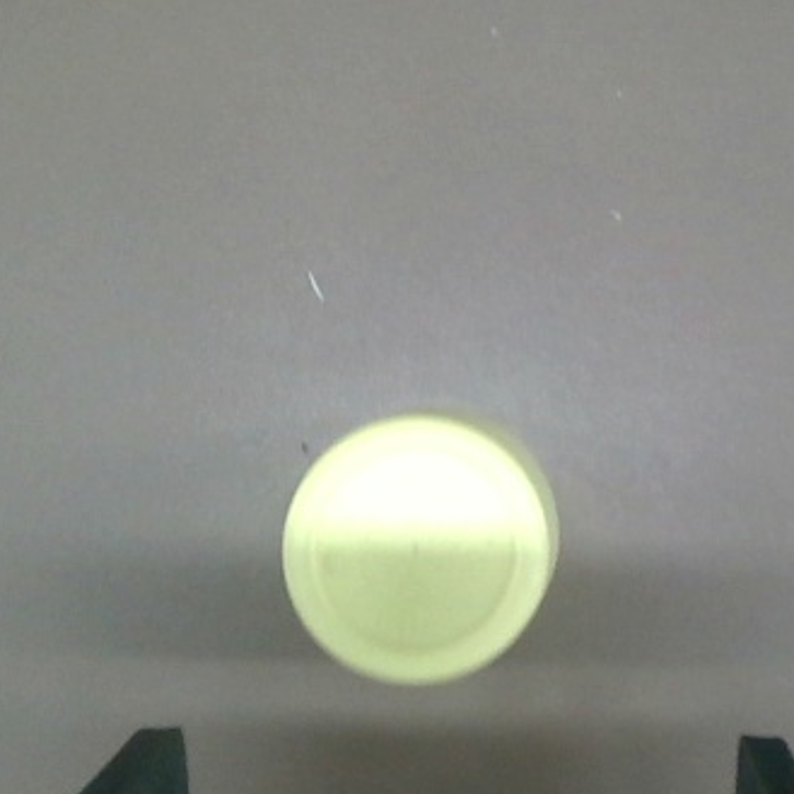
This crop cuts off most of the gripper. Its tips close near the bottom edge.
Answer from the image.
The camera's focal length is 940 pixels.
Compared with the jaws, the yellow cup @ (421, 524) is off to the left.
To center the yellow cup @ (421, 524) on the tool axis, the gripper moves 1.2 centimeters left and 3.5 centimeters up.
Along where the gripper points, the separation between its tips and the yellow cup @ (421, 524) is 3.2 centimeters.
